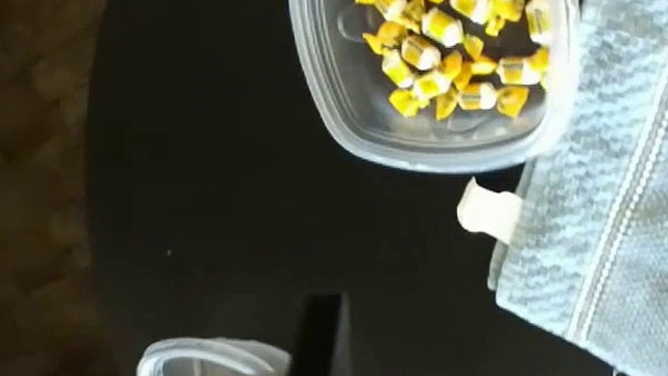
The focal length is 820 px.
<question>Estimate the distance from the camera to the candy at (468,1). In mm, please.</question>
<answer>485 mm</answer>
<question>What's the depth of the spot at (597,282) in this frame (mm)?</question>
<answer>511 mm</answer>
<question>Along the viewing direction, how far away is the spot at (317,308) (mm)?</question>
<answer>150 mm</answer>
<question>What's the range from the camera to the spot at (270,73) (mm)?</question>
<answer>602 mm</answer>
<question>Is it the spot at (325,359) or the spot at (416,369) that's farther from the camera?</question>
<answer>the spot at (416,369)</answer>
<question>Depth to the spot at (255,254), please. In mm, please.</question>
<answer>677 mm</answer>
